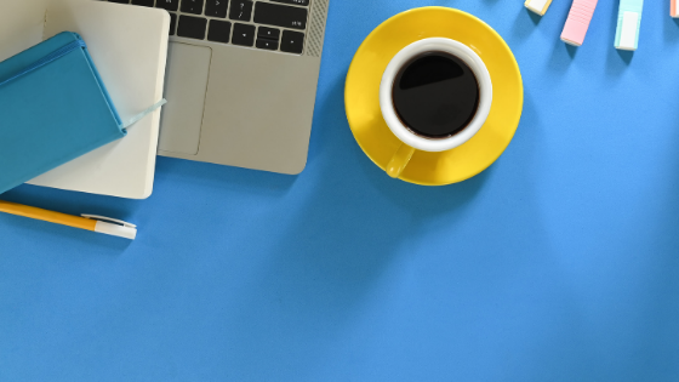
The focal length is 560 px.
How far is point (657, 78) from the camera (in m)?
0.46
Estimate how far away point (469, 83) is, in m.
0.40
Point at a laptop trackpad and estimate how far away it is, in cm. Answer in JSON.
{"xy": [184, 97], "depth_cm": 45.4}
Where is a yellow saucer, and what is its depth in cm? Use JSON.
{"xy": [372, 78], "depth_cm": 43.9}
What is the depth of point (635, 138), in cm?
46.6
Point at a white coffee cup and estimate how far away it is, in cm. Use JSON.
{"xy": [409, 134], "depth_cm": 40.1}
